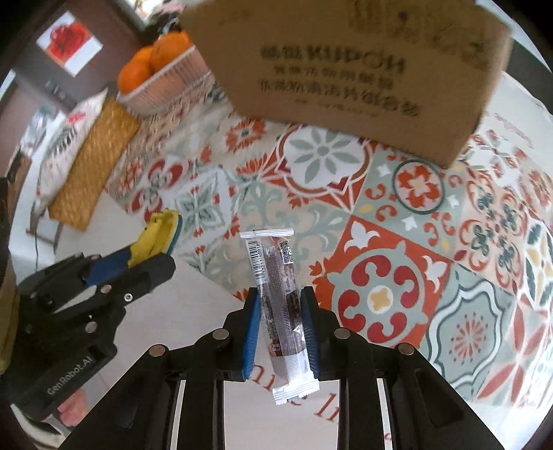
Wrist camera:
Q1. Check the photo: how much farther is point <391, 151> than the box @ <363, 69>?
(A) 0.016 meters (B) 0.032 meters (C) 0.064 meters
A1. (C) 0.064 meters

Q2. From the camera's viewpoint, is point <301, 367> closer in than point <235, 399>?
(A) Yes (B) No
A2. (A) Yes

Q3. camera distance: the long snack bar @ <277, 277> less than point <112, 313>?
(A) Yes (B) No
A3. (B) No

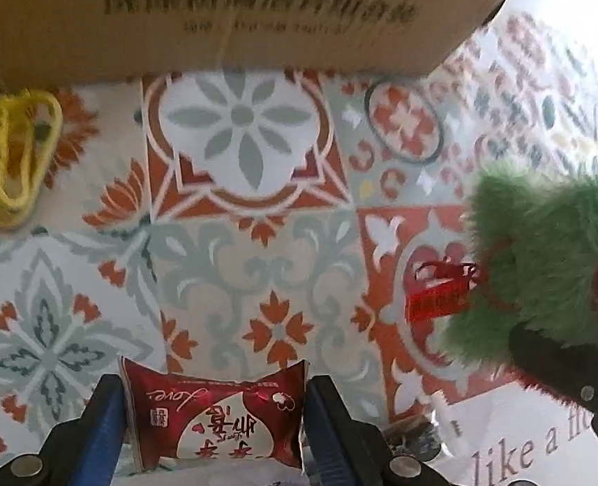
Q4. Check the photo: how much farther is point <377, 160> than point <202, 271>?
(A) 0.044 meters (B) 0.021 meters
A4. (A) 0.044 meters

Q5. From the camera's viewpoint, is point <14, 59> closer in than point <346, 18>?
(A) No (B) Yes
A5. (B) Yes

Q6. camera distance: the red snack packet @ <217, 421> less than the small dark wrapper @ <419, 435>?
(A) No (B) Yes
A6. (B) Yes

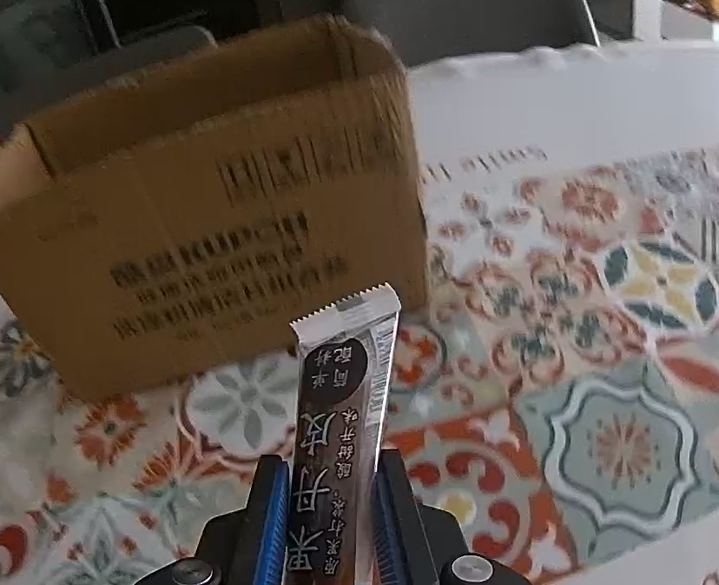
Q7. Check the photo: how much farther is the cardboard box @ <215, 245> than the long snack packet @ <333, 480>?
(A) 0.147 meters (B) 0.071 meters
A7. (A) 0.147 meters

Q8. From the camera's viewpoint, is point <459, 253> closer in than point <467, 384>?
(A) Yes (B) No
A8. (B) No

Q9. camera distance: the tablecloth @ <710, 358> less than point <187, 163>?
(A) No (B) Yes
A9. (A) No

